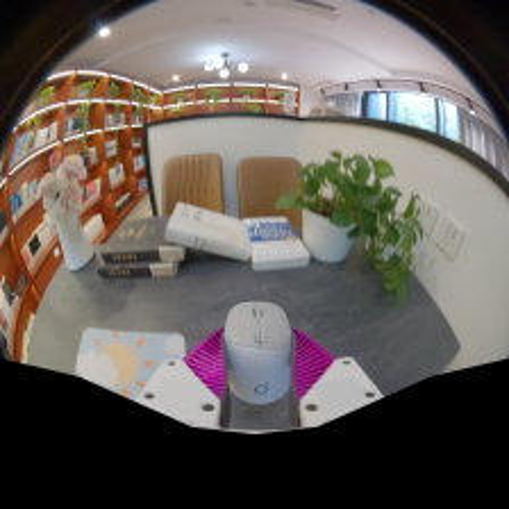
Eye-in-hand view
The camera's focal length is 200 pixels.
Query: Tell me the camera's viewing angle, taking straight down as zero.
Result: 53 deg.
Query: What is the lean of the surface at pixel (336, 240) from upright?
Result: 8 deg.
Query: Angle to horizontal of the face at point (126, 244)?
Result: 2 deg.
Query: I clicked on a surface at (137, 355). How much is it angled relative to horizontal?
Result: 0 deg.
